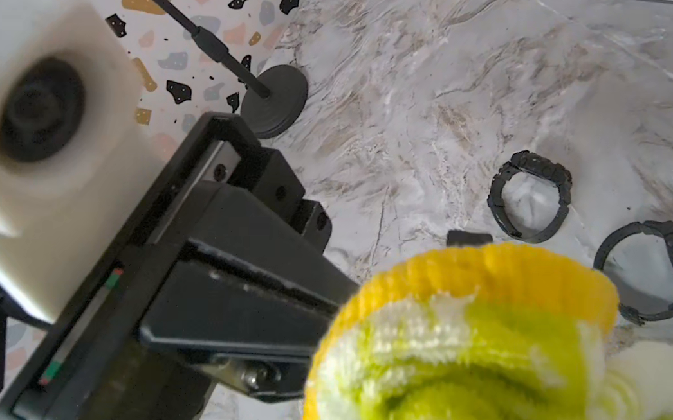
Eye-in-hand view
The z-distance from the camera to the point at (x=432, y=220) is 46 cm.
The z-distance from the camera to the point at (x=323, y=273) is 12 cm.
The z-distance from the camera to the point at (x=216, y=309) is 12 cm.
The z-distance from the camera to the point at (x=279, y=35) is 80 cm.
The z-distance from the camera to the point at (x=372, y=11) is 63 cm.
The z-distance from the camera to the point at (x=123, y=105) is 10 cm.
